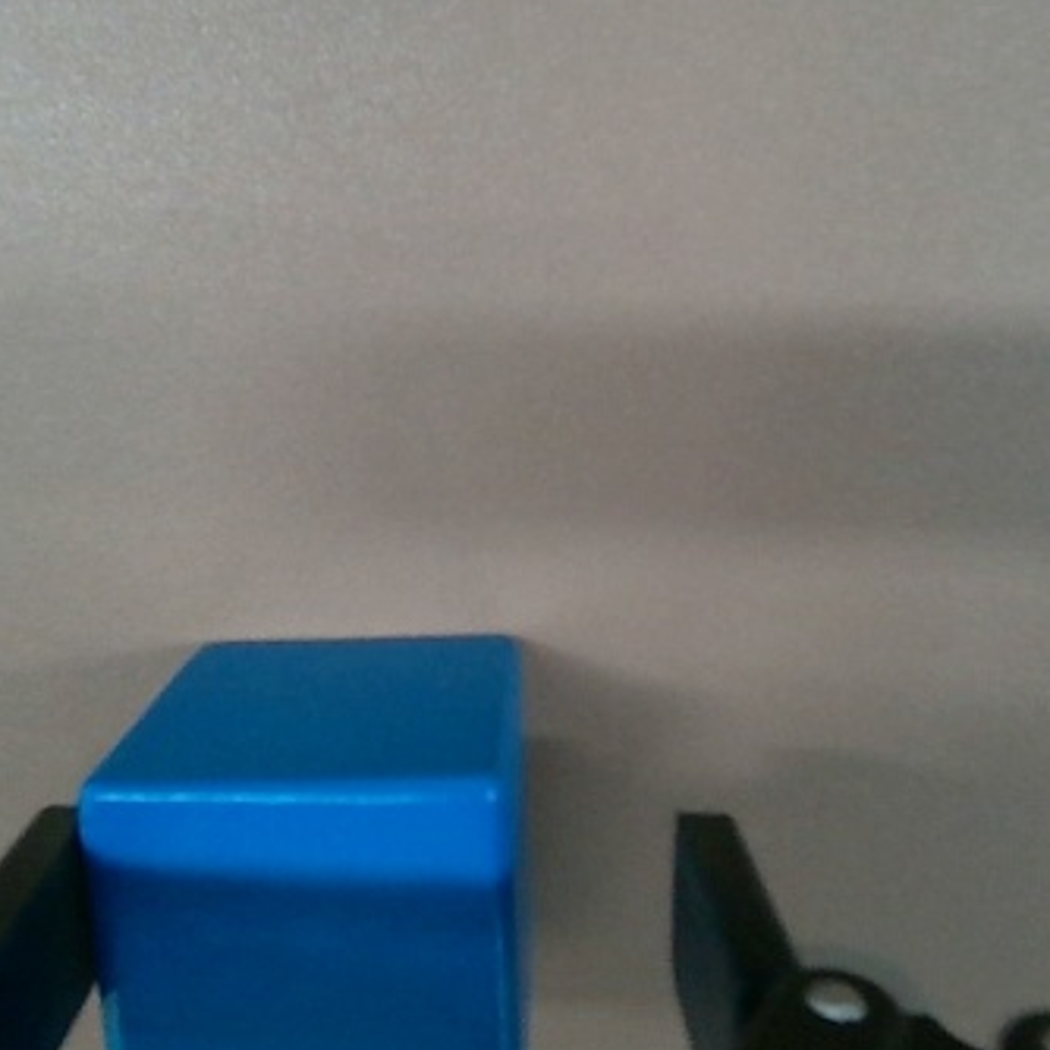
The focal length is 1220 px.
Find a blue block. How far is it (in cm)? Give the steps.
Pixel: (300, 831)
Endpoints: (92, 902), (523, 902)
Size in pixels = 523 - 92 = 431 px
Real size: about 4.9 cm
Depth = focal length * real size / size in pixels = 1220 * 4.9 / 431 = 13.9 cm
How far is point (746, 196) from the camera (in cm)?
16.6
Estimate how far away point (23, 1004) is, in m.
0.127
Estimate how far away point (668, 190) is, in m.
0.166
